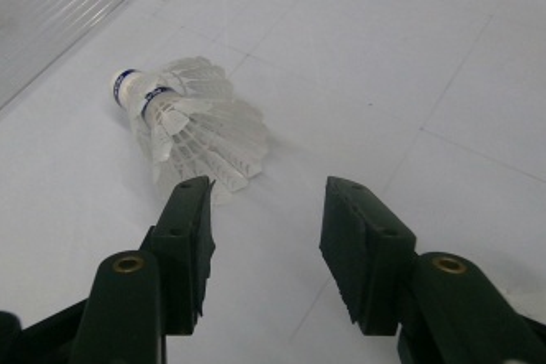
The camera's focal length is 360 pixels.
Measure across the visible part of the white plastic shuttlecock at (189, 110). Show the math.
Actual span ≈ 7.5 cm
Opposite edges: (167, 64), (229, 193)
Apparent span = √((229 − 167)² + (193 − 64)²) = 143 px
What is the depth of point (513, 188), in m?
0.179
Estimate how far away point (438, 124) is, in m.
0.200
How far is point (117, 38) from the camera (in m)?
0.268
